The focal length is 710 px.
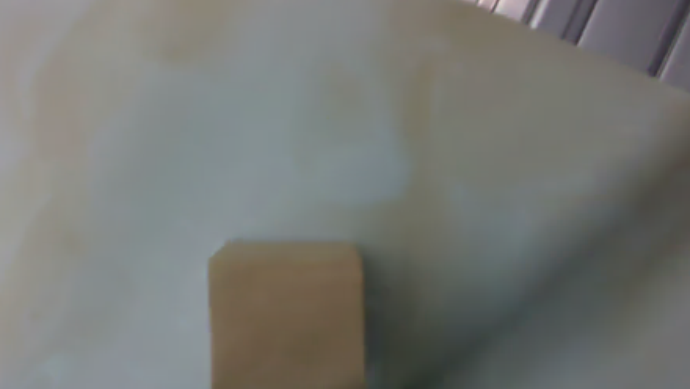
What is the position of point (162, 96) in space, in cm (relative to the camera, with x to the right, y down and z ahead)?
(-8.1, -4.4, 31.1)

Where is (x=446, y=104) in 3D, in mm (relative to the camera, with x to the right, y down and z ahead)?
(45, -40, 320)

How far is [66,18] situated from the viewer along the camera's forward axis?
12.11 inches

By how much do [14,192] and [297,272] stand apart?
142mm

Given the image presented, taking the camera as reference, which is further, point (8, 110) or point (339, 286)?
point (8, 110)

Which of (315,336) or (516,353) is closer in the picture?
(315,336)

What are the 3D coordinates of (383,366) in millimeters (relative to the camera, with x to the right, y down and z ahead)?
(17, 78, 322)

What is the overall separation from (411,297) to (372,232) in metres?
0.034

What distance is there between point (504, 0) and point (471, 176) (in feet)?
0.260

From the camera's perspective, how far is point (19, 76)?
307 mm

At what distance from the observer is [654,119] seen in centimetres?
32.7

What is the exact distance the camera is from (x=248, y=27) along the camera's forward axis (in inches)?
12.33

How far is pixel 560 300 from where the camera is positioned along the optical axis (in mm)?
326

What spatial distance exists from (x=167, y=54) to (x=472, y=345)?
0.189m

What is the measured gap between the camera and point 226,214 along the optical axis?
1.033 feet

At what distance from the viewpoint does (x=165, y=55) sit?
31.1cm

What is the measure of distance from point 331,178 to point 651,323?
158 millimetres

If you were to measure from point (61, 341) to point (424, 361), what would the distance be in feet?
0.538

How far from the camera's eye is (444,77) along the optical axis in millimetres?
320

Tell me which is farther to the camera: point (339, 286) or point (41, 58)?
point (41, 58)

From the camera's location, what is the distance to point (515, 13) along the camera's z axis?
1.062ft
